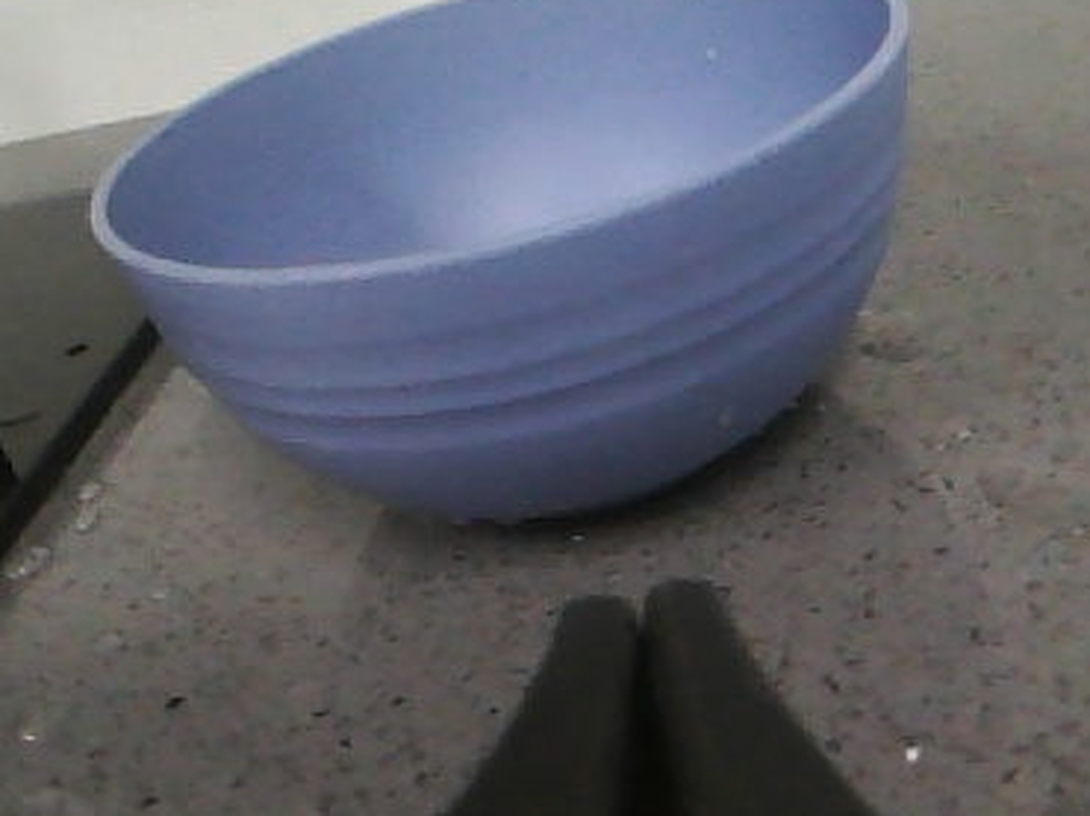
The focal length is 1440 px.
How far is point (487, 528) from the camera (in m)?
0.269
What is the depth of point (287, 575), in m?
0.271
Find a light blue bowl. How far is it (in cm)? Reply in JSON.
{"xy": [508, 248], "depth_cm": 19.8}
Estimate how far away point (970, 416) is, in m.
0.266
